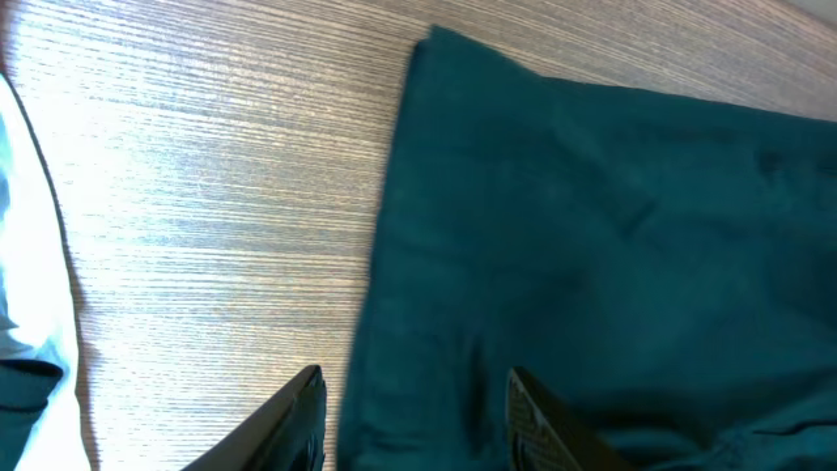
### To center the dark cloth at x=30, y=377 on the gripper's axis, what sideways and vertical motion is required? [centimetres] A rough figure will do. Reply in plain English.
The alignment correction needed for the dark cloth at x=30, y=377 in the end effector's frame is 16 centimetres to the left and 6 centimetres down.

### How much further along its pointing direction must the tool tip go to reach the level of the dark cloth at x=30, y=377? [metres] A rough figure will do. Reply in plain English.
For the fingertips to be even with the dark cloth at x=30, y=377, the arm must advance 0.06 metres.

